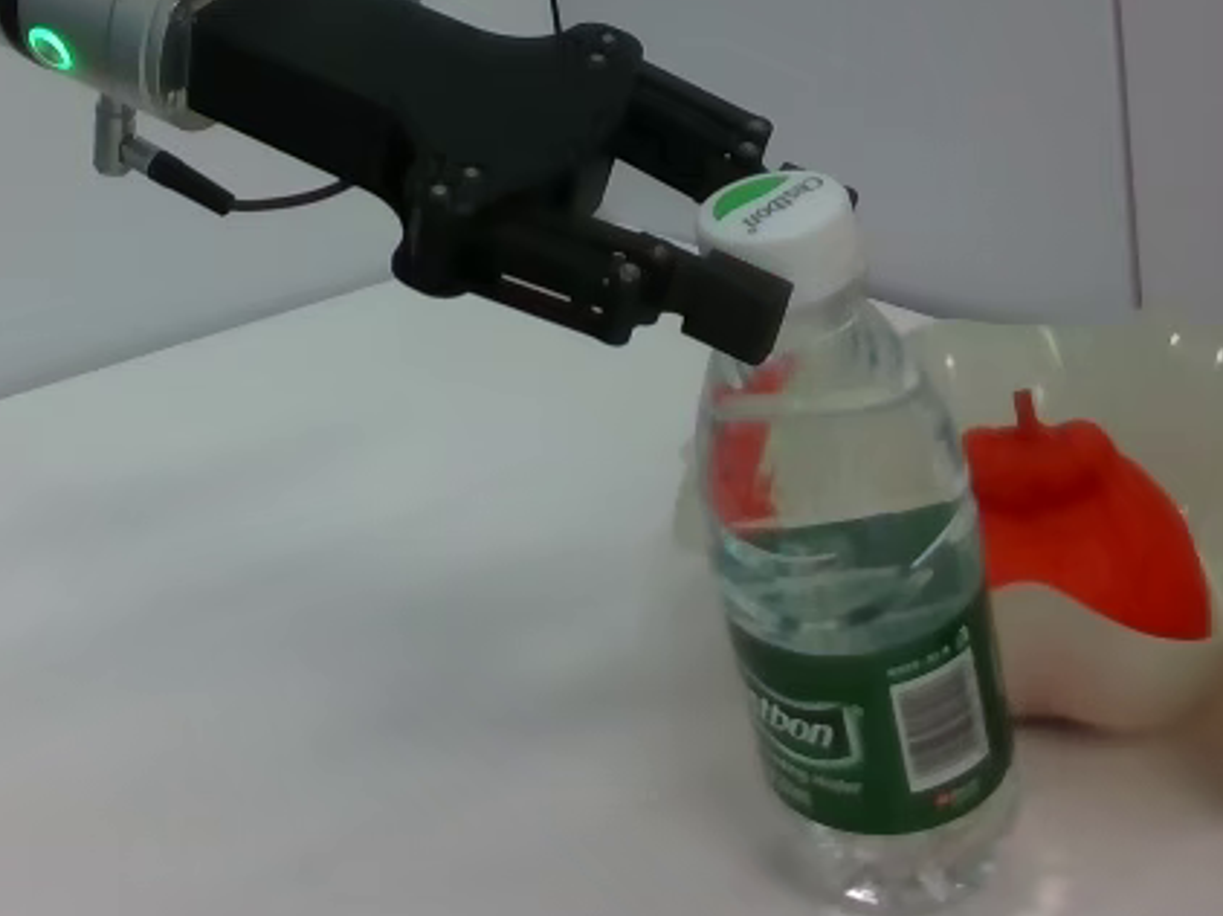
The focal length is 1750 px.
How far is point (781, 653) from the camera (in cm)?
40.4
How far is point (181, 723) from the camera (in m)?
0.578
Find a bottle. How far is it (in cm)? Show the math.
Pixel: (839, 508)
Endpoints: (714, 566), (974, 521)
Apparent size = √((974 − 714)² + (566 − 521)²) = 264 px
Physical size ≈ 5.8 cm
Distance from the camera = focal length × physical size / apparent size = 1750 × 5.8 / 264 = 38.4 cm
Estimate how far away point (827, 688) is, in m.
0.402
